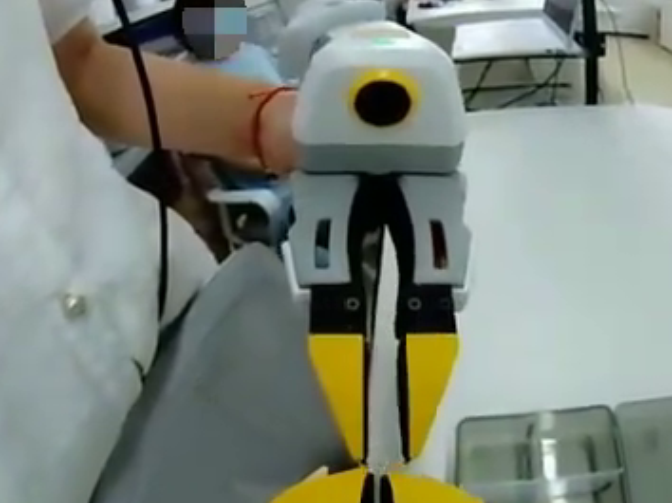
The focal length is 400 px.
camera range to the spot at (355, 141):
17 cm
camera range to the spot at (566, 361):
30 cm
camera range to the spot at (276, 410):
30 cm
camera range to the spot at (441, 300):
15 cm
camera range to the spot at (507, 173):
53 cm
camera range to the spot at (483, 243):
44 cm
